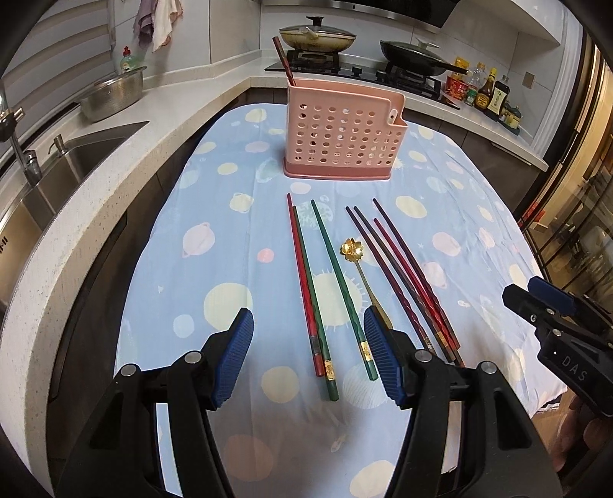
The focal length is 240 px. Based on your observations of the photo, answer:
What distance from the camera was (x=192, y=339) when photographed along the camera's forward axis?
0.645 ft

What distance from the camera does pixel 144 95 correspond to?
1.771ft

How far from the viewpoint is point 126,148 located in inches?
11.71

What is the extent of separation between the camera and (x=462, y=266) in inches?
11.01

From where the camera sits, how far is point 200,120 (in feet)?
1.36

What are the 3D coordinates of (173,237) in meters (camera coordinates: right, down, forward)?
(-0.169, -0.014, 0.265)

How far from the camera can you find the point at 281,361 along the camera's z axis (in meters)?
0.20

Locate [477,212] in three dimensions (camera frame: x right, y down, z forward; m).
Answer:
(0.327, -0.068, 0.362)

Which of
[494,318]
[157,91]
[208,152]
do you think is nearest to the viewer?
[494,318]

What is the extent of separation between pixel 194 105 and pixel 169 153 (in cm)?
17.0

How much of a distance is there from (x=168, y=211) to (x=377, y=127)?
320 mm

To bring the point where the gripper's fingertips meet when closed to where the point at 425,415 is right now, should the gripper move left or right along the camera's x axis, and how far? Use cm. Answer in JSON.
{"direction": "right", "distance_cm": 3.3}

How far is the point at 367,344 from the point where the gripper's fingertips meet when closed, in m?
0.11

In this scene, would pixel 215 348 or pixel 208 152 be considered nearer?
pixel 215 348

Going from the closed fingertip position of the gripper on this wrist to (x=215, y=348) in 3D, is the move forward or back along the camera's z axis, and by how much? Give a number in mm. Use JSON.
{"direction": "back", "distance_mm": 48}

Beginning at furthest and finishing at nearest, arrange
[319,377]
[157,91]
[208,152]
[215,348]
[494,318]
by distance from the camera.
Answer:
[157,91]
[208,152]
[494,318]
[319,377]
[215,348]

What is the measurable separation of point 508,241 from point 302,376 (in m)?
0.43

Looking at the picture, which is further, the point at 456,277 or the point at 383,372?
the point at 456,277

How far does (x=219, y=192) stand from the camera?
317 millimetres

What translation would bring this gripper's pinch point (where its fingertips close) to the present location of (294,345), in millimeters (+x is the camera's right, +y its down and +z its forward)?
(-12, 56, 76)

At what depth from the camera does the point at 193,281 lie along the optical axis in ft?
0.77

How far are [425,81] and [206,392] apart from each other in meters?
1.19

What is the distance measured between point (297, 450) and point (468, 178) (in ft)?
1.93

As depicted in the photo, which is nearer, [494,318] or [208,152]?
[494,318]

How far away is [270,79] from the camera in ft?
1.99

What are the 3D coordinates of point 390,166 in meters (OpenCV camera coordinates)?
(0.140, -0.139, 0.365)

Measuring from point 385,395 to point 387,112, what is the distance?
0.34 metres
